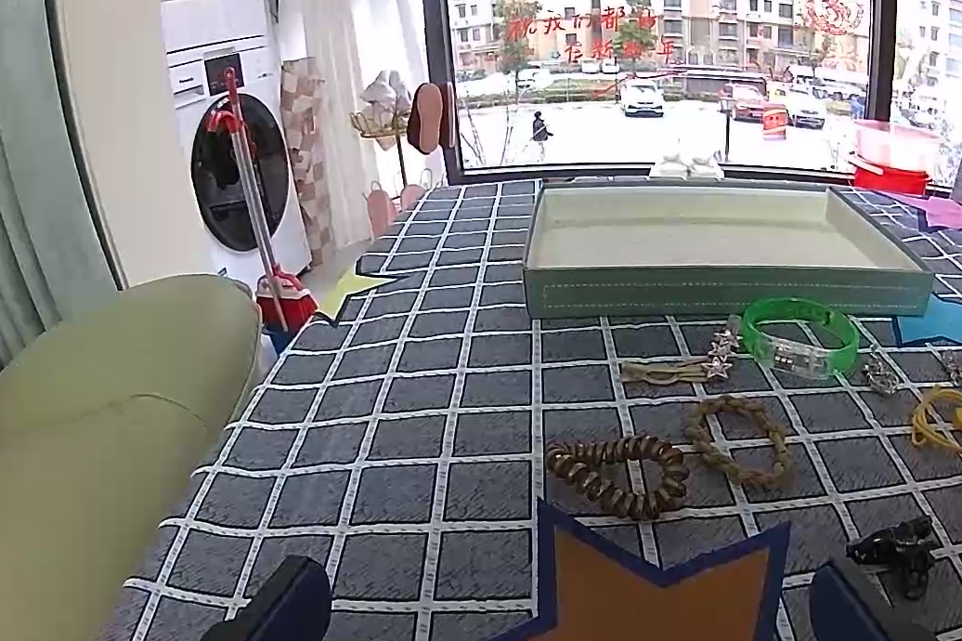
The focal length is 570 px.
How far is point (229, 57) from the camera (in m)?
1.26
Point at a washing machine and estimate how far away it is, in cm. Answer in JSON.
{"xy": [197, 72], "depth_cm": 113.4}
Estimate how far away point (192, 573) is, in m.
0.21
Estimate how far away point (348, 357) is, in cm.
34.9
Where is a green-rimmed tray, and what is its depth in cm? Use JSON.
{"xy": [609, 244], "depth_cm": 46.3}
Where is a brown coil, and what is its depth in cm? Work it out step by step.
Position in the image: (573, 463)
Edge pixels: (571, 485), (687, 473)
Size in the image = √((687 - 571)² + (485 - 473)²) = 117 px
Real size ≈ 4.8 cm
Distance = focal length × real size / size in the image = 570 × 4.8 / 117 = 23.4 cm
